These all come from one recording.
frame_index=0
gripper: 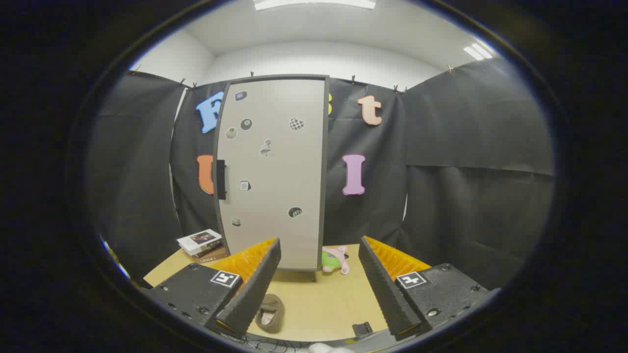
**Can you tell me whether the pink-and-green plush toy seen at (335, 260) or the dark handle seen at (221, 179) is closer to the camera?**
The dark handle.

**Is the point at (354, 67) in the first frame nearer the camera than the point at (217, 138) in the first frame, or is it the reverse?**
The point at (217, 138) in the first frame.

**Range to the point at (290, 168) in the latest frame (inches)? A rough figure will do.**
19 inches.

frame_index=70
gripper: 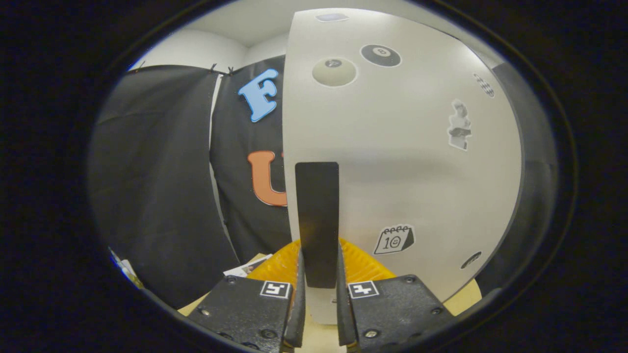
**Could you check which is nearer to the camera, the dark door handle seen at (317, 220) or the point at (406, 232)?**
The dark door handle seen at (317, 220).

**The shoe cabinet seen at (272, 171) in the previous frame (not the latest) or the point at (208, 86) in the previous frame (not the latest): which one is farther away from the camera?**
The point at (208, 86) in the previous frame (not the latest).

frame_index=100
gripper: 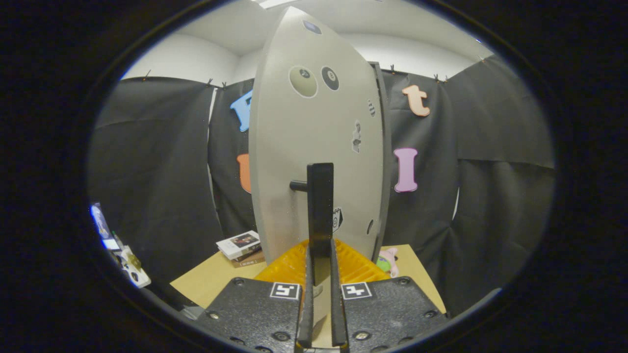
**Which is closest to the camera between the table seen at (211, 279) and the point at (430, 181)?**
The table seen at (211, 279).

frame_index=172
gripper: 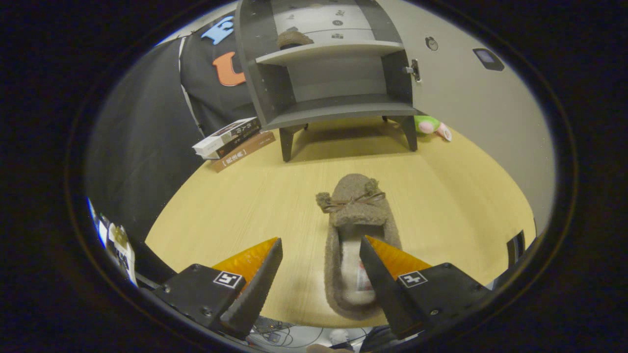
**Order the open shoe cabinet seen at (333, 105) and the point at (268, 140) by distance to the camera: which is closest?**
The open shoe cabinet seen at (333, 105).

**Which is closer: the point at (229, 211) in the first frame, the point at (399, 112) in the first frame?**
The point at (229, 211) in the first frame.

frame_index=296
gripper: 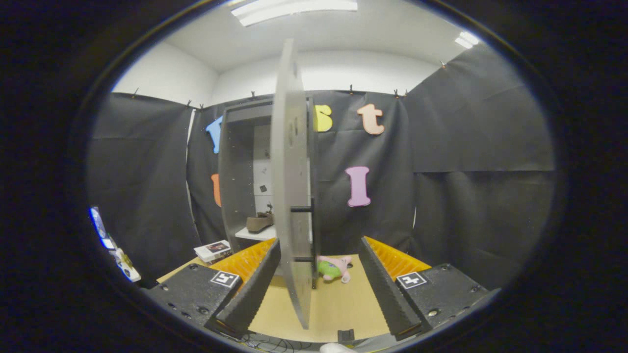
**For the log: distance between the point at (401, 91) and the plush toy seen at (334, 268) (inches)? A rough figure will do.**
64 inches.

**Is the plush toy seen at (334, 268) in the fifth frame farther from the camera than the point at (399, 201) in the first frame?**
No.

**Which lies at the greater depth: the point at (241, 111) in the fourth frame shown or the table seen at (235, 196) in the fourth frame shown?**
The point at (241, 111) in the fourth frame shown.

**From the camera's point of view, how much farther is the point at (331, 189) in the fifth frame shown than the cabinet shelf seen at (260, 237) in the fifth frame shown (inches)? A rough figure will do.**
19 inches.

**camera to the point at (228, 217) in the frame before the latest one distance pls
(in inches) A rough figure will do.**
12 inches.

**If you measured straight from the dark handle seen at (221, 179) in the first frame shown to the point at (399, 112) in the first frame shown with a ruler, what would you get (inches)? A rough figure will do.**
53 inches.

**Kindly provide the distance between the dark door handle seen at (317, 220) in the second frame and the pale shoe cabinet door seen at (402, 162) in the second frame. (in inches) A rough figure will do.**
4 inches.

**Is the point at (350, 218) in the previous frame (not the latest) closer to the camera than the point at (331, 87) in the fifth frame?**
Yes.

